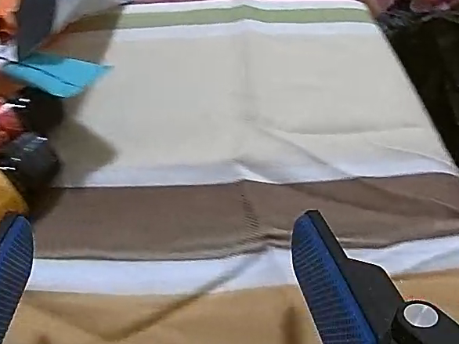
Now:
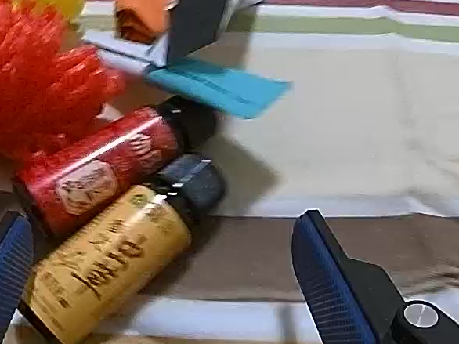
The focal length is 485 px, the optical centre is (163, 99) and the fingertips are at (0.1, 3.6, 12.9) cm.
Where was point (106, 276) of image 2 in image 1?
out of view
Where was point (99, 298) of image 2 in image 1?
out of view
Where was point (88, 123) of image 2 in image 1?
out of view
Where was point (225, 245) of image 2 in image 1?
[62, 211]
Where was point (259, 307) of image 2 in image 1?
[85, 264]
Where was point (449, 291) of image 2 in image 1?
[271, 251]
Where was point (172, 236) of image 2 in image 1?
[4, 199]
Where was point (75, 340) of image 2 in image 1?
out of view
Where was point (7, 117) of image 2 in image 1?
out of view
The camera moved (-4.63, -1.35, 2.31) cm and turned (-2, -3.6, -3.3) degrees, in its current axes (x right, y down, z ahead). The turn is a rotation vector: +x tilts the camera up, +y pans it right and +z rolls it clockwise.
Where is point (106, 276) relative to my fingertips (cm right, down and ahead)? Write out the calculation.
In image 1: out of view, so can't triangulate
Depth by eye ≈ 12.0 cm
Right of the camera ≈ -1.5 cm
Down from the camera ≈ 4.6 cm
Offset = (right, down, depth) - fingertips = (-1.5, 4.6, 12.0) - (0.1, 3.6, 12.9) = (-1.6, 1.0, -0.9) cm
If I closed now, would that point be between the fingertips? yes
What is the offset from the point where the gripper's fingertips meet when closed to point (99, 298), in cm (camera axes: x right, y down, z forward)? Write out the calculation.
In image 1: out of view, so can't triangulate
Depth by eye ≈ 11.9 cm
Right of the camera ≈ -1.7 cm
Down from the camera ≈ 5.3 cm
Offset = (right, down, depth) - fingertips = (-1.7, 5.3, 11.9) - (0.1, 3.6, 12.9) = (-1.8, 1.7, -1.0) cm
If I closed now, would that point be between the fingertips? maybe
